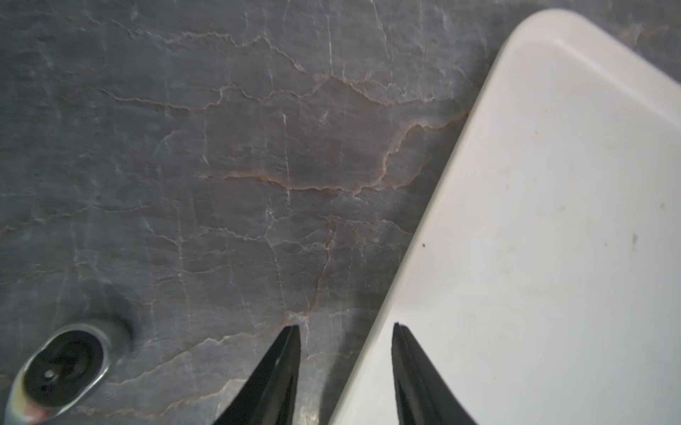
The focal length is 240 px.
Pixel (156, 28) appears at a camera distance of 12 centimeters.
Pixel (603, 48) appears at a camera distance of 14 centimeters.
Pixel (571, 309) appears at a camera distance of 13 centimeters.
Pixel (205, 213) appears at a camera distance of 12 centimeters.
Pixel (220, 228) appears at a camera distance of 12 centimeters.
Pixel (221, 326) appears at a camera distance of 12 centimeters.
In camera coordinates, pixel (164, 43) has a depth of 12 centimeters.
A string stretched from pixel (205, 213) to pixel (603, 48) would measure 25 centimeters.
